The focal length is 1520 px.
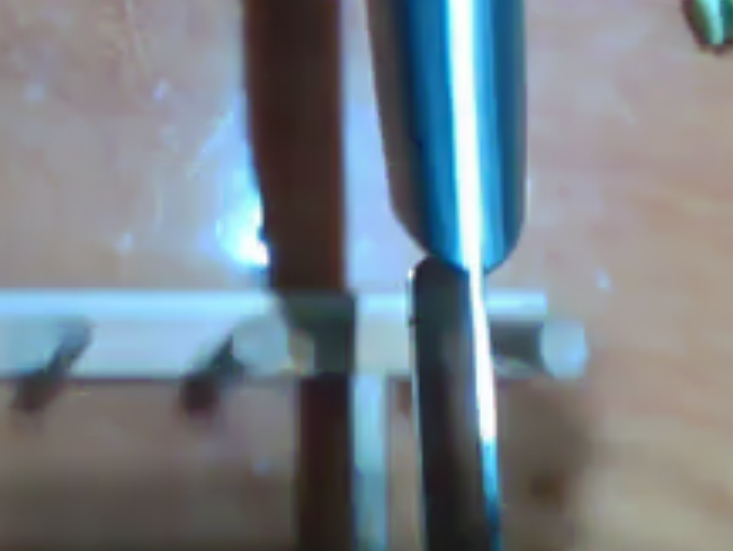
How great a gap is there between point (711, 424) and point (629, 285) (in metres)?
0.04

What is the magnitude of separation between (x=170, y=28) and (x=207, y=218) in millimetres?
53

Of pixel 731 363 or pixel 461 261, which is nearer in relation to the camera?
pixel 461 261

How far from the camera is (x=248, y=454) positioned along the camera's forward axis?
411 millimetres

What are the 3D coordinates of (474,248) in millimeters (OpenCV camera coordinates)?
(14, -4, 202)

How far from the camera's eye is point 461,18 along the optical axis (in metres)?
0.20

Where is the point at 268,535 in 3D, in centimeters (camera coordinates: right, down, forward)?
(-2.6, 7.0, 41.0)

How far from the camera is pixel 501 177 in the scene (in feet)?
0.66

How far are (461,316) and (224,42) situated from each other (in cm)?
23.4

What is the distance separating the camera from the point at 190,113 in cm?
41.7

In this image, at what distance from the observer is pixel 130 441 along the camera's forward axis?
1.347 feet

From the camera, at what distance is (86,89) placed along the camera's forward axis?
41.6 centimetres

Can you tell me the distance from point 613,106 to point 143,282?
5.33 inches

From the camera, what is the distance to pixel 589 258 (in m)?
0.42

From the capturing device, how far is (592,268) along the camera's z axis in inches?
16.43

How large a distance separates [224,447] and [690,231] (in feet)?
0.45

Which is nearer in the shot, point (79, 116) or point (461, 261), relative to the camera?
point (461, 261)

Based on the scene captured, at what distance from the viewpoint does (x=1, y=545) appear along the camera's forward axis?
0.41m

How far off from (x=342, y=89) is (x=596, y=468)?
12.3 centimetres

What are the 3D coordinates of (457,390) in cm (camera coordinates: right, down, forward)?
(1.2, 1.5, 19.9)
